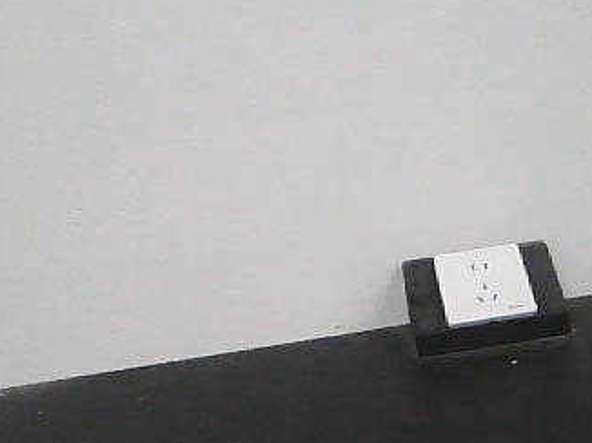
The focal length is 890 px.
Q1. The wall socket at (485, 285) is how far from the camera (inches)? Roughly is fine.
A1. Somewhere near 33 in.

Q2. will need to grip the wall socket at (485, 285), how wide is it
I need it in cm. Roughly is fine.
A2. 9 cm wide.

